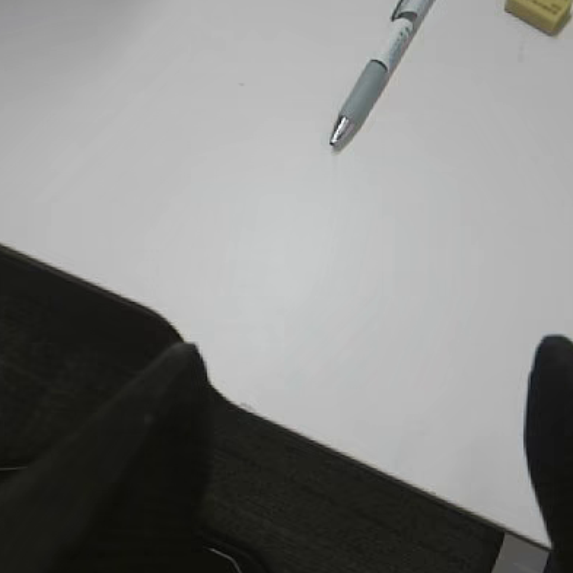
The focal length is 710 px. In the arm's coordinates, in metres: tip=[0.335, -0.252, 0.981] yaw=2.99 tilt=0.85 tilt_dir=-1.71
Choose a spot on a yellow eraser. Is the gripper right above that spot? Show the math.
Yellow eraser: pixel (534, 2)
Spot straight below the gripper: (378, 547)
Offset right in the image ≈ 0.090 m
Offset up in the image ≈ 0.256 m
Image right, in the arm's axes = (cos(yaw), sin(yaw)) = (cos(2.99), sin(2.99)) = (-0.989, 0.151)
Image up, in the arm's axes = (-sin(yaw), cos(yaw)) = (-0.151, -0.989)
Move = offset right × image right + offset up × image up = 0.090 × (-0.989, 0.151) + 0.256 × (-0.151, -0.989) = (-0.128, -0.240) m
New position = tip + move = (0.335, -0.252) + (-0.128, -0.240) = (0.207, -0.492) m
Distance to move = √((-0.128)² + (-0.240)²) = 0.272 m
Lined up (within 0.02 m)? 0.272 ≥ 0.02, so no
